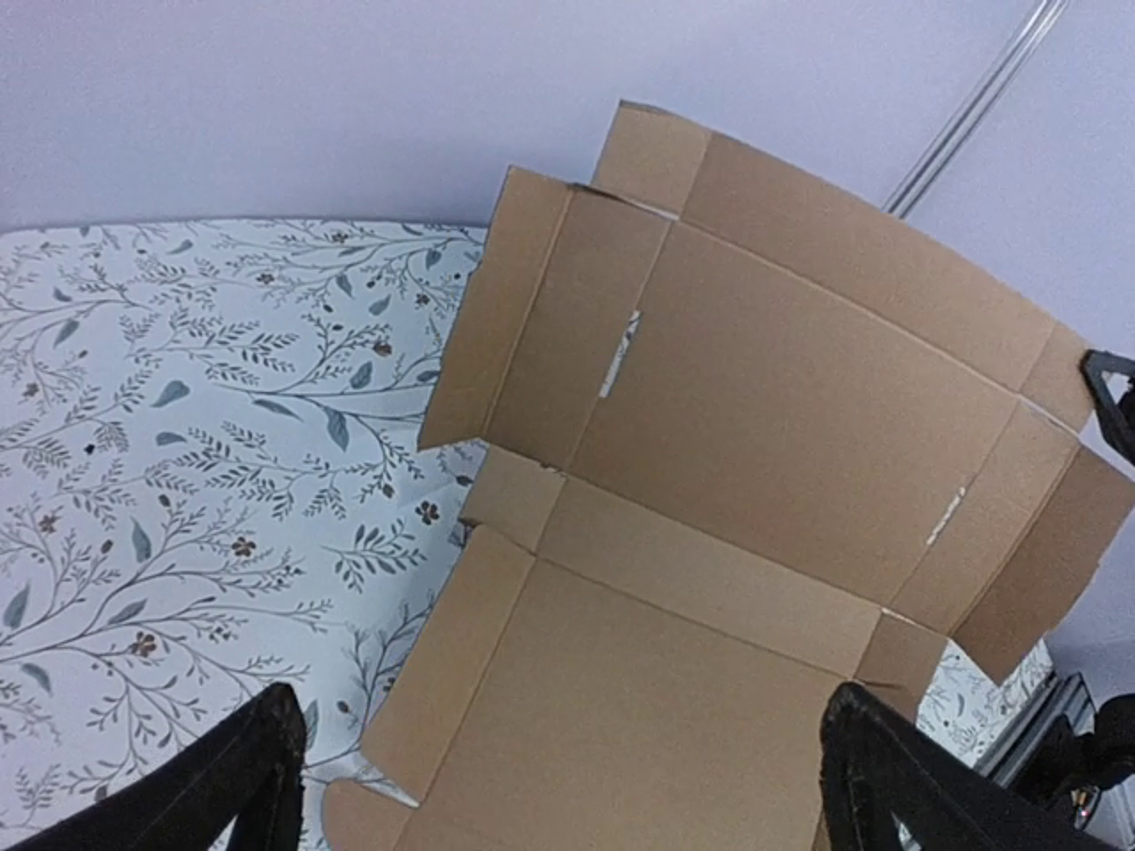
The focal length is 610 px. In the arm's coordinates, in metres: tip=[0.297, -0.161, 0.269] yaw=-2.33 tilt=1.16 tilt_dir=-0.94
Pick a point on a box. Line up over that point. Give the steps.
Box: at (786, 461)
Spot straight below the gripper: (379, 791)
Error right in the image ≈ 0.197 m
Error up in the image ≈ 0.187 m
Image right, in the arm's axes = (cos(yaw), sin(yaw)) = (cos(-2.33), sin(-2.33)) = (-0.688, -0.725)
Image up, in the arm's axes = (-sin(yaw), cos(yaw)) = (0.725, -0.688)
Move = error right × image right + error up × image up = 0.197 × (-0.688, -0.725) + 0.187 × (0.725, -0.688) = (0.000, -0.271) m
Target = tip + move = (0.297, -0.161) + (0.000, -0.271) = (0.297, -0.432) m
Distance to move = √(0.000² + (-0.271)²) = 0.271 m
Already lined up (within 0.02 m)? 0.271 ≥ 0.02, so no
